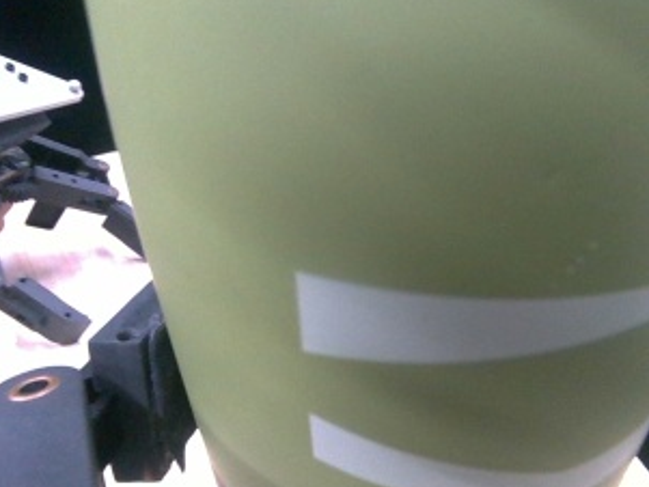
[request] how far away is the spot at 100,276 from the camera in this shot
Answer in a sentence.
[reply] From the viewpoint of this photo, the spot at 100,276 is 0.310 m away.
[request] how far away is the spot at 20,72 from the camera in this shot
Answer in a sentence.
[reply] From the viewpoint of this photo, the spot at 20,72 is 0.242 m away.
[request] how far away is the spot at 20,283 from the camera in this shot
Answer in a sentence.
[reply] From the viewpoint of this photo, the spot at 20,283 is 0.235 m away.
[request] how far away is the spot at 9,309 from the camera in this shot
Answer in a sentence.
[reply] From the viewpoint of this photo, the spot at 9,309 is 0.237 m away.
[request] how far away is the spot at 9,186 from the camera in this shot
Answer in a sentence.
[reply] From the viewpoint of this photo, the spot at 9,186 is 0.267 m away.
